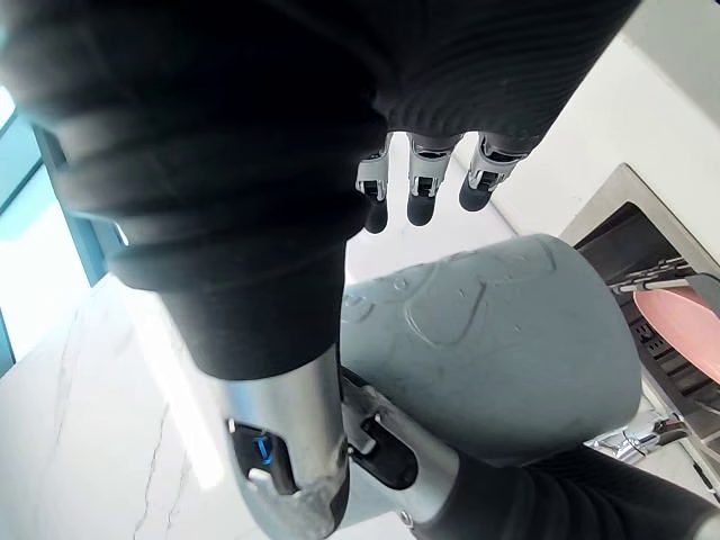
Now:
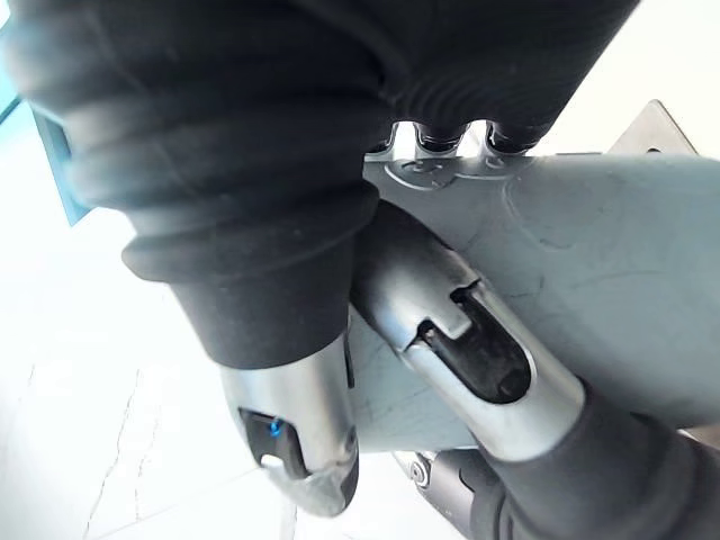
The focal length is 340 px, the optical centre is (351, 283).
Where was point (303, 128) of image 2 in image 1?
on the gripper
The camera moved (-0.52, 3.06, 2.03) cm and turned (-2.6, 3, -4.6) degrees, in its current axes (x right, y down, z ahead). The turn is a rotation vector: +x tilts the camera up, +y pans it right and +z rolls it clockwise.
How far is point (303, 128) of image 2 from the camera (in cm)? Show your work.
Match in image 1: it moves with the camera, so can't triangulate
Depth ≈ 4.7 cm
